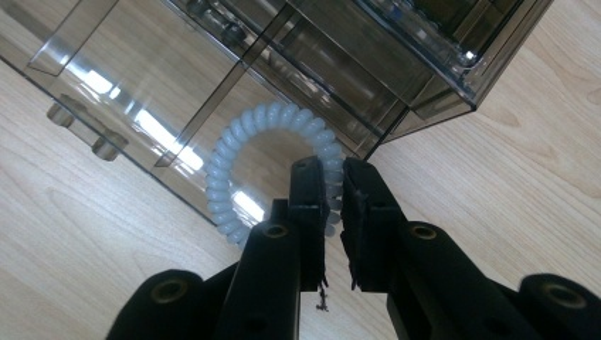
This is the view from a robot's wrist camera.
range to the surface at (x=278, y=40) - 7.7 inches
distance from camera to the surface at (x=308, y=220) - 3.0 inches
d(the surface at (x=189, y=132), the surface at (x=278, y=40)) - 3.2 inches
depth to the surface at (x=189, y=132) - 7.3 inches
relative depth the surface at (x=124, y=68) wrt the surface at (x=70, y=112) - 2.1 inches
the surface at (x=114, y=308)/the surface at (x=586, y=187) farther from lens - the surface at (x=586, y=187)
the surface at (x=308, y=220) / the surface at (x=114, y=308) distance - 6.4 inches
